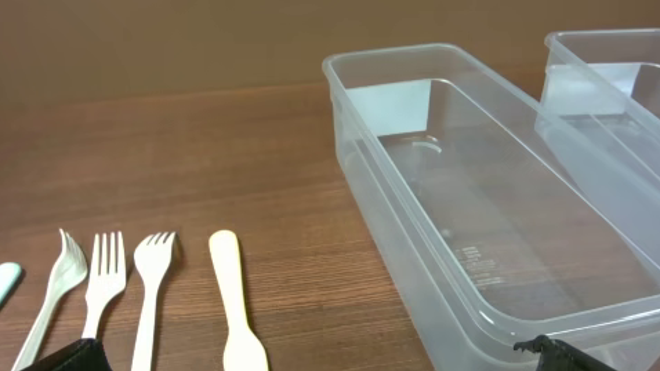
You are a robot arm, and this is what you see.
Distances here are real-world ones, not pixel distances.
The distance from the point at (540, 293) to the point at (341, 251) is 14 centimetres.
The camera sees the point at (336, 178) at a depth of 43 centimetres.
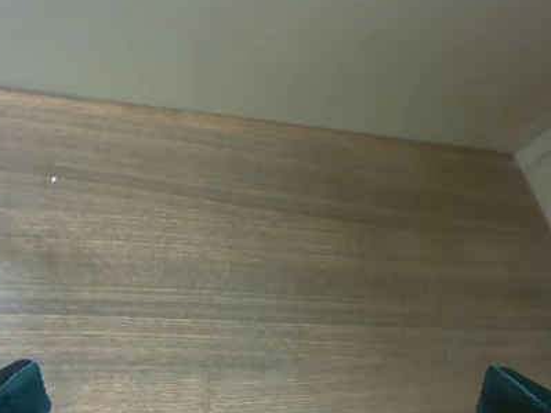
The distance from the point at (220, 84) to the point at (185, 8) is 10 centimetres.
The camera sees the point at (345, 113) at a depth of 55 centimetres.
